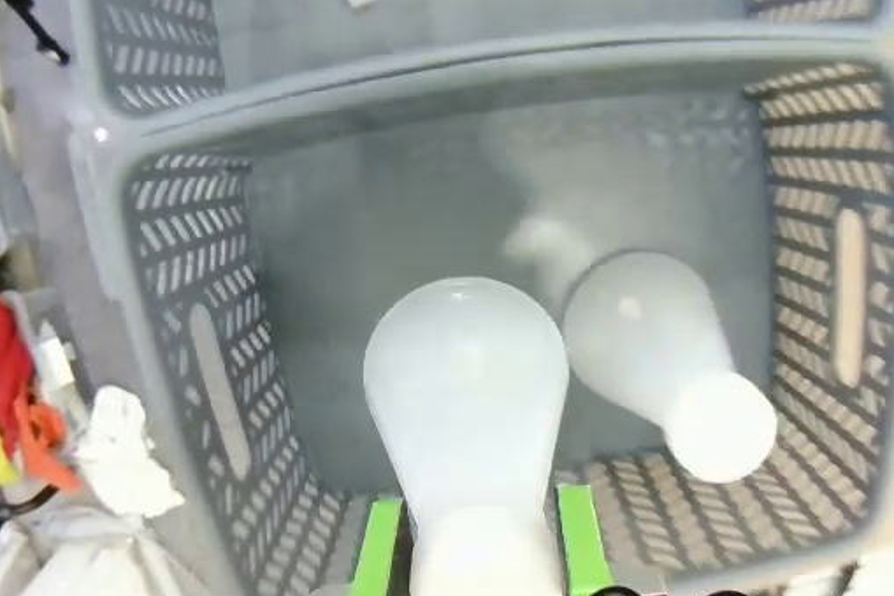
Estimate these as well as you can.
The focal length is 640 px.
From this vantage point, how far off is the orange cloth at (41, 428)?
121.0 centimeters

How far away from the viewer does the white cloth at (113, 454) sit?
133.1 centimeters

